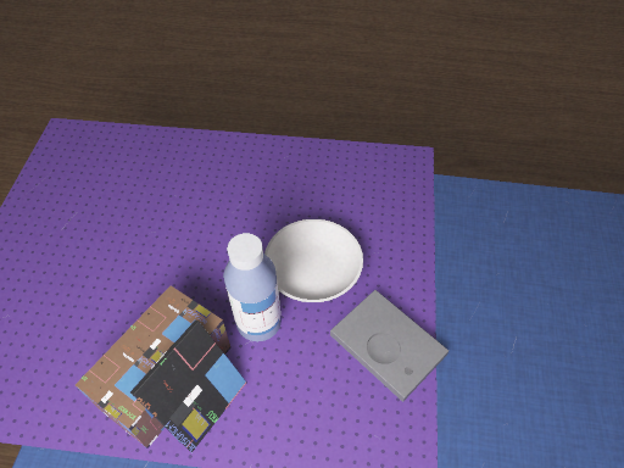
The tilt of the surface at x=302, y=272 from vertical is 90°.
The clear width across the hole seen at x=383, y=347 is 3.4 cm.
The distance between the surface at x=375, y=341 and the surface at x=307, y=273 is 11.0 cm.
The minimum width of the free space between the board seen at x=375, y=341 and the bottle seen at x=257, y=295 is 5.4 cm.
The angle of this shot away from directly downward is 36°.
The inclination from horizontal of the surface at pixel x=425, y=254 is 0°.
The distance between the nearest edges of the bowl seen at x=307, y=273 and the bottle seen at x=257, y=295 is 0.8 cm.
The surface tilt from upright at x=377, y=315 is 90°.
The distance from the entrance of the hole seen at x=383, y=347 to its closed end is 0.5 cm.
